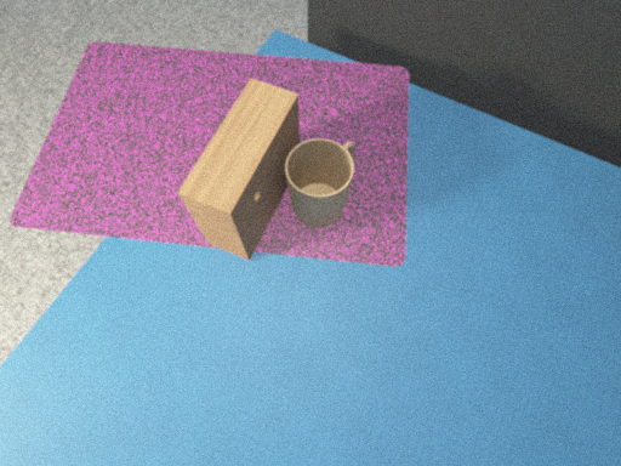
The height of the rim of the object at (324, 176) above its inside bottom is 0.111m.
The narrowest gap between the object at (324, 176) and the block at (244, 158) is 0.013m.
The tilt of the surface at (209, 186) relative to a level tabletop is 0°.
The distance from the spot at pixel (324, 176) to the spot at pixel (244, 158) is 0.183m.
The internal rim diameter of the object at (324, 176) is 0.090m.
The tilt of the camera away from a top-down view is 24°.
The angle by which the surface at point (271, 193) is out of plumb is 0°.
